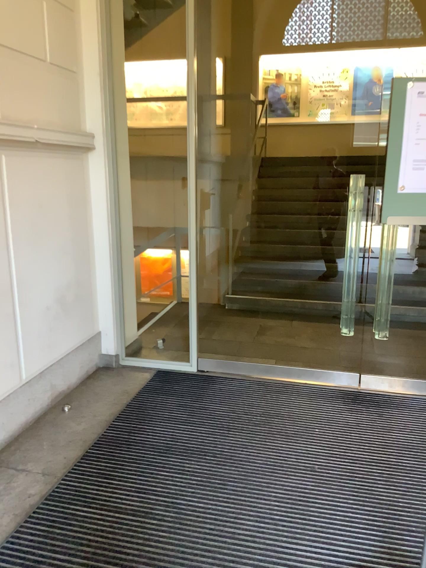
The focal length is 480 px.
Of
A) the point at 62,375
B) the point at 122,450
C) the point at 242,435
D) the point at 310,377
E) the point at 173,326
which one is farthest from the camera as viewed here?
the point at 173,326

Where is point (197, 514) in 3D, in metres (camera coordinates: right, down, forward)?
(-0.07, 1.09, 2.19)

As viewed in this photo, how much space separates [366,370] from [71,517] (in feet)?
7.84

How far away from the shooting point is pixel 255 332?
15.4 feet

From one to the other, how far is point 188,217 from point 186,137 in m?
0.56

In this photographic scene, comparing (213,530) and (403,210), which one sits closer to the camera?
(403,210)

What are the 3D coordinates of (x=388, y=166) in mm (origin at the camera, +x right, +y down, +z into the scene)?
(497, -314, 1342)

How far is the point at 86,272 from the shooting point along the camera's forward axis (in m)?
3.65

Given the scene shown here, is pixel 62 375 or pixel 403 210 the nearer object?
pixel 403 210

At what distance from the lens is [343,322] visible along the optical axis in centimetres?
343

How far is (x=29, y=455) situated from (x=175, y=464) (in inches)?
32.5

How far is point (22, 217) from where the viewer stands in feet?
9.09

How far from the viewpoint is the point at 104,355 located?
3.86m

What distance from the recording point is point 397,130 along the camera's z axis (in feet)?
4.28

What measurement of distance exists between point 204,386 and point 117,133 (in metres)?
2.04

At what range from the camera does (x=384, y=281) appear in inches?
129

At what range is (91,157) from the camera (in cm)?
356

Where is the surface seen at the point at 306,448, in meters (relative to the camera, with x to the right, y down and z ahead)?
(0.54, 0.98, 2.72)

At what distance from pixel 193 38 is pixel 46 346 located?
233cm

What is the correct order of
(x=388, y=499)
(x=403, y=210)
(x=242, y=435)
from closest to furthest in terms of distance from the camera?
(x=403, y=210)
(x=388, y=499)
(x=242, y=435)

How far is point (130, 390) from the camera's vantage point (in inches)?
135

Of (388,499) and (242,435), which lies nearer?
(388,499)

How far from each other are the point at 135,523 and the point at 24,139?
2118 millimetres
